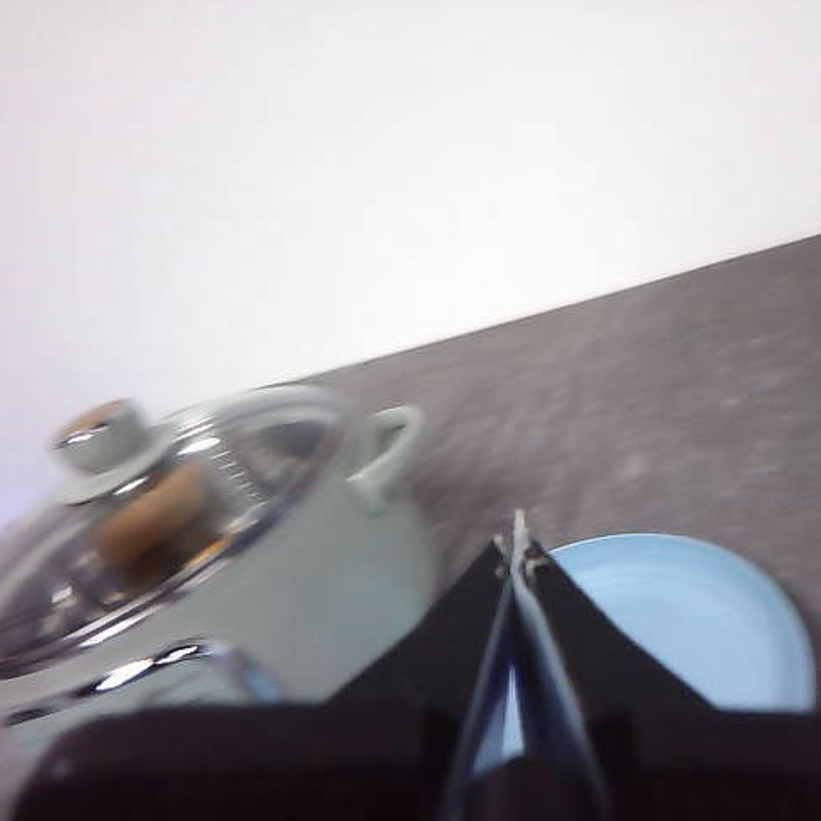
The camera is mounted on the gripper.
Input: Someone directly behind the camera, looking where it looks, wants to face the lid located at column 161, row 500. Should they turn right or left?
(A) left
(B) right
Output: A
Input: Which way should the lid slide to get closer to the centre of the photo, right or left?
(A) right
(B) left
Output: A
